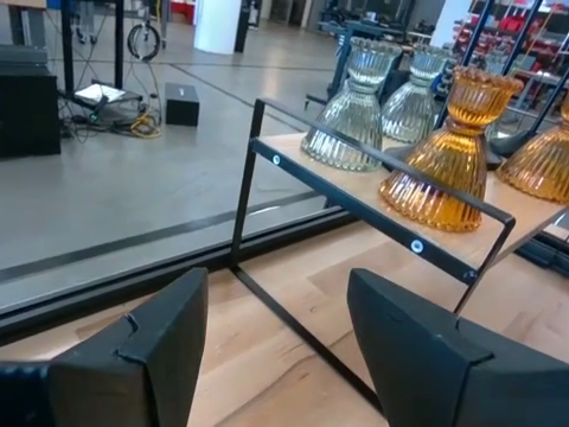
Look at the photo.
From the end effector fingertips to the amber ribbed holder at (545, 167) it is 0.340 m.
